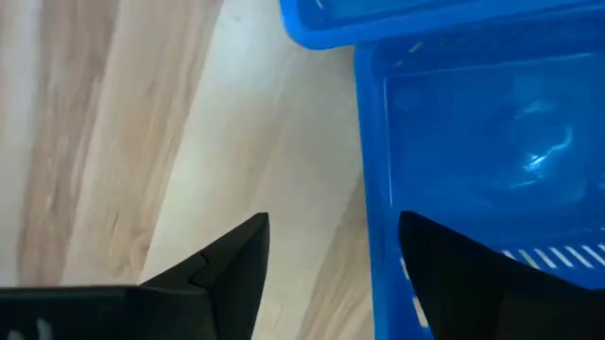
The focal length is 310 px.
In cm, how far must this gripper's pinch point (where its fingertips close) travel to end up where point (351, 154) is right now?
5.0

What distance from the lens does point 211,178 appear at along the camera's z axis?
0.518 ft

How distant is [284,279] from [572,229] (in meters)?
0.151

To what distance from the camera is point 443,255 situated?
0.253 feet

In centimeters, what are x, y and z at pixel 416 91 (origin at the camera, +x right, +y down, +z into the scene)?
(5.1, -3.7, 13.9)

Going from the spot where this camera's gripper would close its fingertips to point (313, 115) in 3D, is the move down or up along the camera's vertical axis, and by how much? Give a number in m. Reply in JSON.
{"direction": "up", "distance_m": 0.046}

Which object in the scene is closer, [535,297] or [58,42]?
[535,297]

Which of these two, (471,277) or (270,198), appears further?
(270,198)

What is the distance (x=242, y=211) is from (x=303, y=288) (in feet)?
0.187

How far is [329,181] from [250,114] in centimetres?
5.1

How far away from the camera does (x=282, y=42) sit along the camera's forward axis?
0.451 ft

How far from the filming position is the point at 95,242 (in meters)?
0.174

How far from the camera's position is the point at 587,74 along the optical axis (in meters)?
0.132

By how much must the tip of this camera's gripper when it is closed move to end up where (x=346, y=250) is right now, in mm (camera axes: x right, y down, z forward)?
(12, 23, 55)

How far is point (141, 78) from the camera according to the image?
14.6 cm

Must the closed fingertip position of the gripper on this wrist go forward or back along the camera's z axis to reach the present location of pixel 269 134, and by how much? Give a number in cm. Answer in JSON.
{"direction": "forward", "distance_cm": 4.0}

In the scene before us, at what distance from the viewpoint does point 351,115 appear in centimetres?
14.4

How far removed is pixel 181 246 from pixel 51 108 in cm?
9.6

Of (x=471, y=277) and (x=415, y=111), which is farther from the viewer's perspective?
(x=415, y=111)

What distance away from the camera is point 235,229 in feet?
0.296

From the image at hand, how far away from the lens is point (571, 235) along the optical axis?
0.152 meters

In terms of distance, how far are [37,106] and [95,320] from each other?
16.8 centimetres

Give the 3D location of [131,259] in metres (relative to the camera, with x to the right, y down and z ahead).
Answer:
(-0.100, 0.050, 0.176)

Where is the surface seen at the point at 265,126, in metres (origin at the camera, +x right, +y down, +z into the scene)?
(-0.019, -0.023, 0.148)

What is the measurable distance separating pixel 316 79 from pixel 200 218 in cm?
9.4
